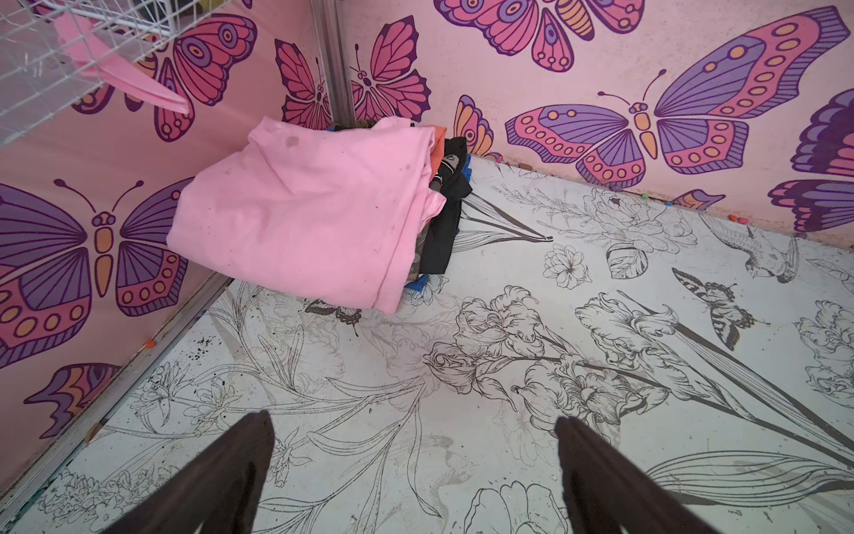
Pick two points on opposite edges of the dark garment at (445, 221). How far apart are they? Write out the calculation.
True size ≈ 17.6 cm
Opposite edges: (438, 273), (458, 137)
Apparent size = √((458 - 438)² + (273 - 137)²) = 137 px
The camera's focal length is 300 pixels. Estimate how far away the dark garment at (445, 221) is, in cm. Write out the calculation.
Distance from the camera = focal length · true size / apparent size = 300 · 17.6 / 137 = 38.5 cm
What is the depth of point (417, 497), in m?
0.229
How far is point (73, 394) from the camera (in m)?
0.292
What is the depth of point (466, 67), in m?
0.444
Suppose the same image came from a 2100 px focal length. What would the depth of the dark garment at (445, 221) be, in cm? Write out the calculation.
Distance from the camera = focal length · true size / apparent size = 2100 · 17.6 / 137 = 269.8 cm
